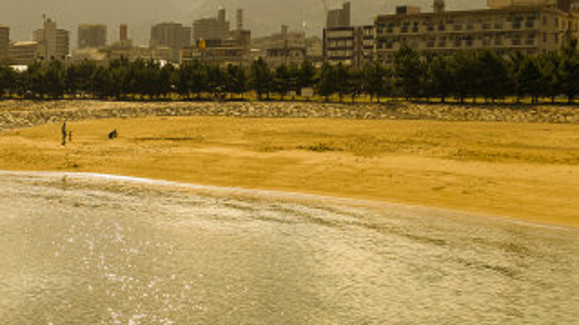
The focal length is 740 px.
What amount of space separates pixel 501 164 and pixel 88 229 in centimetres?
3674

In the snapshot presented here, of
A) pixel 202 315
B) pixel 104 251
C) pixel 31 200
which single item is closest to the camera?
pixel 202 315

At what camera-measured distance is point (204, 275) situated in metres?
32.8

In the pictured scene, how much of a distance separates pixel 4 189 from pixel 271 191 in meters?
22.9

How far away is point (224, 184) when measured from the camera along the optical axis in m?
64.5

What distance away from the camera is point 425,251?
37.9 m

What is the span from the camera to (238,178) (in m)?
66.0

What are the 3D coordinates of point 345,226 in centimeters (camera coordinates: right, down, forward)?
(331, 383, 4473)

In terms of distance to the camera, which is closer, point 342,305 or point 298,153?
point 342,305

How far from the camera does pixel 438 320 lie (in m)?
26.7

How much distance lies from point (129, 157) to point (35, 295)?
1979 inches

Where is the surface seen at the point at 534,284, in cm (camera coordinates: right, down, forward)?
(1020, 514, 3203)

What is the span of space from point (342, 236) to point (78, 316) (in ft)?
61.1

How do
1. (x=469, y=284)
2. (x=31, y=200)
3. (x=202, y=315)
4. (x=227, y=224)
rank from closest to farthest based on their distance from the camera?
(x=202, y=315)
(x=469, y=284)
(x=227, y=224)
(x=31, y=200)

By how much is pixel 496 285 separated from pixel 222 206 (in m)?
25.3

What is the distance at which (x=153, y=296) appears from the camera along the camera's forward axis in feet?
95.6

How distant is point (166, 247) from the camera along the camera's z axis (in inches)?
1520

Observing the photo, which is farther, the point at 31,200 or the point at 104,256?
the point at 31,200

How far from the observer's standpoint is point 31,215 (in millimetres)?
48479

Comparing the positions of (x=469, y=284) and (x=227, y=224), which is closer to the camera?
(x=469, y=284)

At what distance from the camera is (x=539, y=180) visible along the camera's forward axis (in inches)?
2263

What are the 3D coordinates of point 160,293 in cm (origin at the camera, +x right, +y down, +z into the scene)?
(-527, 535, 2970)

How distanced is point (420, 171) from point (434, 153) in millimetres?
9622
